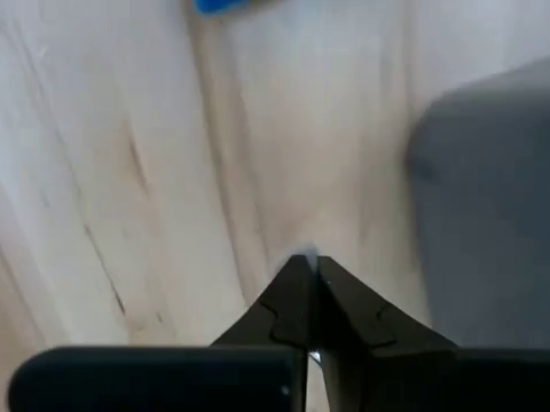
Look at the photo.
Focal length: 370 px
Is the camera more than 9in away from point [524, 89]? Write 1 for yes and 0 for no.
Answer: 0
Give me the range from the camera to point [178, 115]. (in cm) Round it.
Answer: 12cm
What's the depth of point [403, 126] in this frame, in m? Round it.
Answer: 0.13m
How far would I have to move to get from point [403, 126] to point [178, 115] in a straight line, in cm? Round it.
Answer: 8cm
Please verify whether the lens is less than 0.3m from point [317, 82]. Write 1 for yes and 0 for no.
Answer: 1
